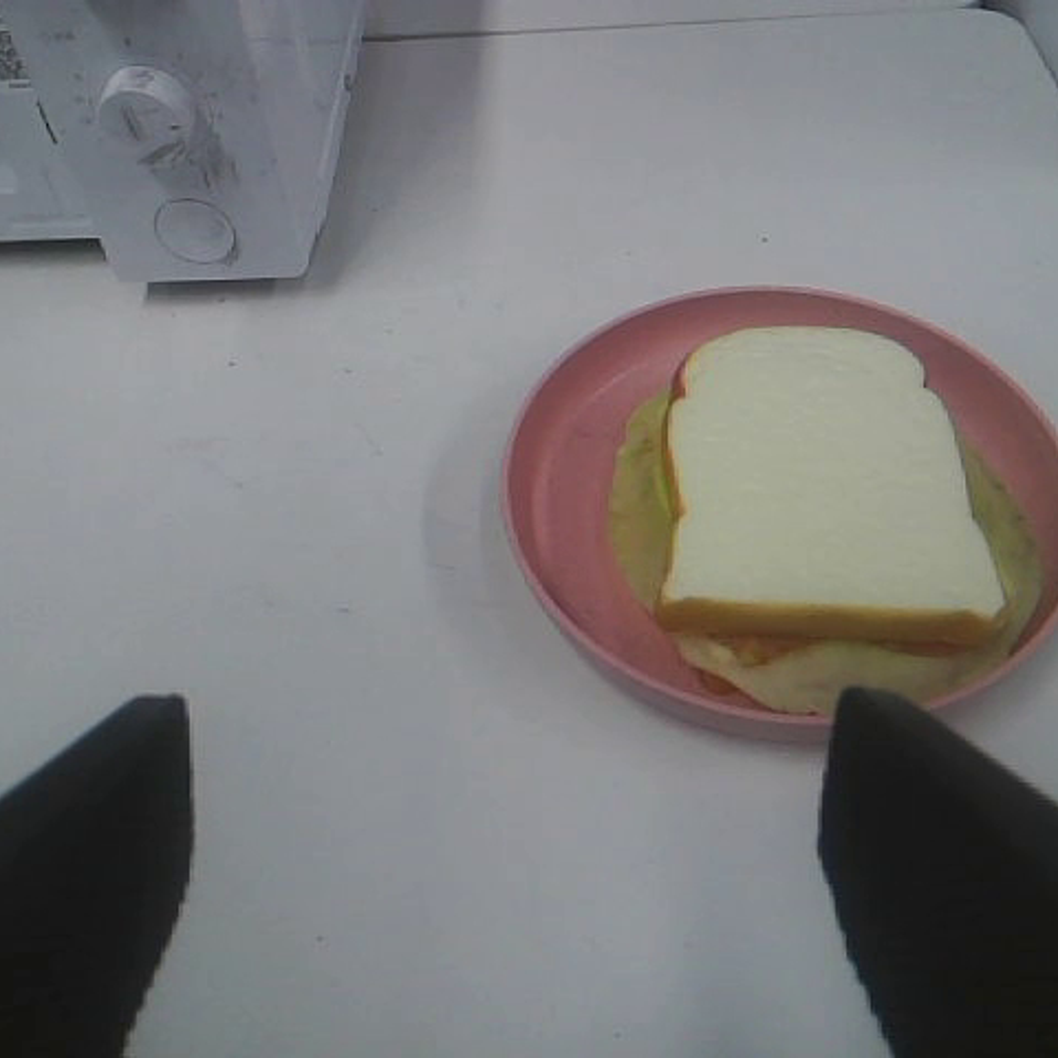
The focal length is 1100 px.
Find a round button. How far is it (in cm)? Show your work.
Position in the image: (195, 232)
Endpoints: (155, 231), (234, 231)
Apparent size = 234 - 155 = 79 px
Physical size: about 3.6 cm
Depth = focal length * physical size / apparent size = 1100 * 3.6 / 79 = 50.1 cm
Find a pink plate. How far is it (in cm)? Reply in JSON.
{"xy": [567, 435], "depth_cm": 46.1}
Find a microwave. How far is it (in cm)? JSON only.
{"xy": [166, 131], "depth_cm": 44.7}
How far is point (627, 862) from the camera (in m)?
0.354
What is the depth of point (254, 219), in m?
0.501
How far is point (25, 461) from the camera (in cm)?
48.3
